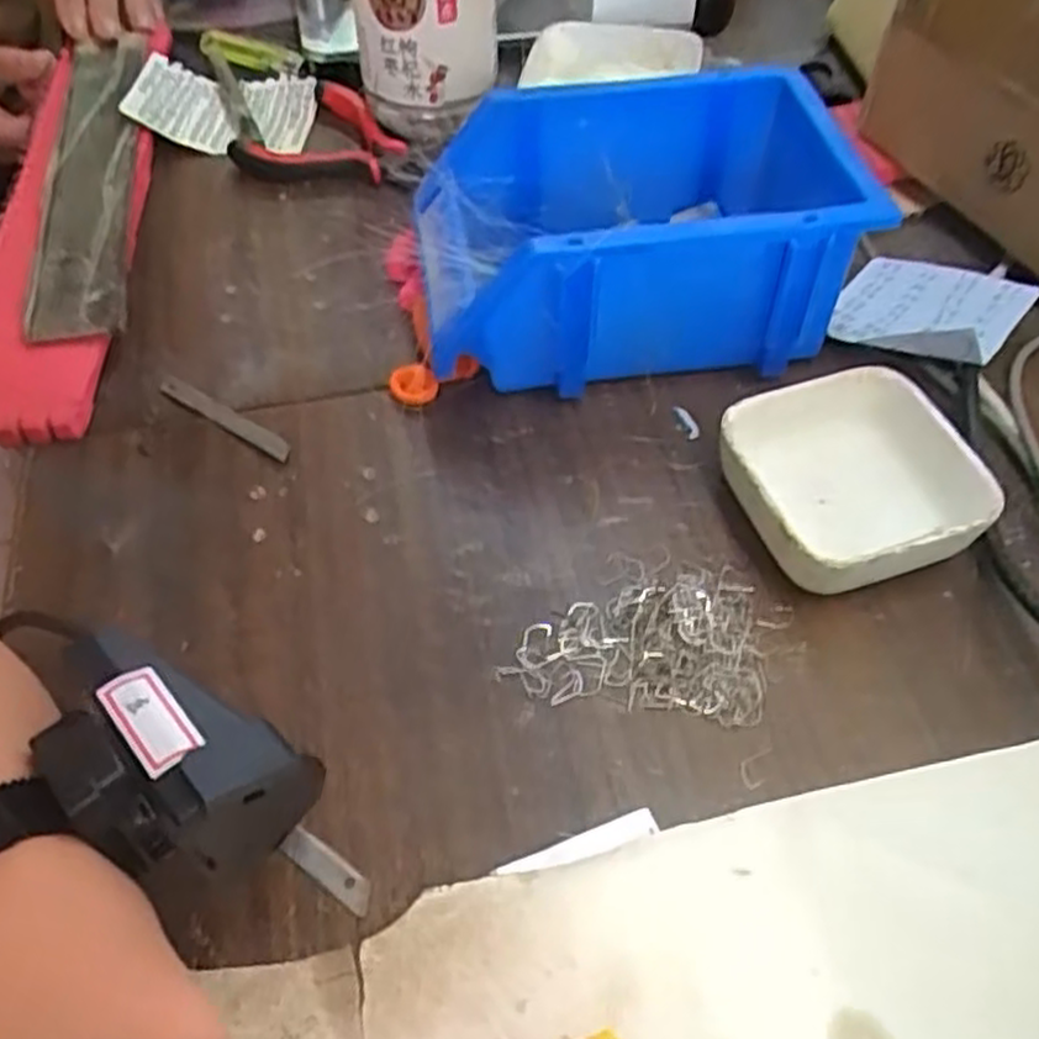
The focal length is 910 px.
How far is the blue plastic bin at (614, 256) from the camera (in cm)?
40.5
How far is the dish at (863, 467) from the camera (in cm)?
34.8
